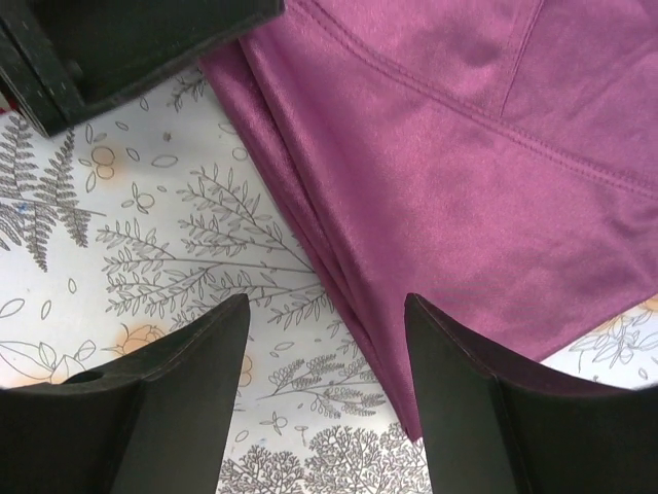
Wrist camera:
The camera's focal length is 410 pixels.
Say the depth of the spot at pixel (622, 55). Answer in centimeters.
19.8 centimeters
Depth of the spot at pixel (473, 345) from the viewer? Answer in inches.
3.7 inches
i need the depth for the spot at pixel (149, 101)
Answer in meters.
0.167 meters
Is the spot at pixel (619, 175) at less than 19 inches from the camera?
yes
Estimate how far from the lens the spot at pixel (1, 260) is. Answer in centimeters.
16.7 centimeters
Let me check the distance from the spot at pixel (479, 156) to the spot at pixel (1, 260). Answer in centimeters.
21.6 centimeters
